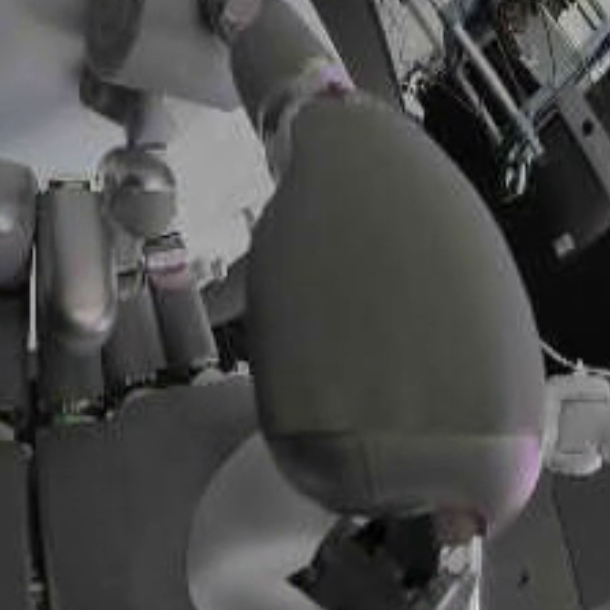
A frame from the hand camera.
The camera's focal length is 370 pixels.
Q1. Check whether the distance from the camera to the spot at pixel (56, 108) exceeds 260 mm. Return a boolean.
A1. false

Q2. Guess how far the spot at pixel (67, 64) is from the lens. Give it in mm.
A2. ~97 mm

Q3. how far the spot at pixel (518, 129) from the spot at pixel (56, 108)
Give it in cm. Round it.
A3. ~115 cm

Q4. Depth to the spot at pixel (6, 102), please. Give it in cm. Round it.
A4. ~9 cm

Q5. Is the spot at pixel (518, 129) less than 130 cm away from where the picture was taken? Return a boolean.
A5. true

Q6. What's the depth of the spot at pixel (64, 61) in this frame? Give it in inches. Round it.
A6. ~4 in

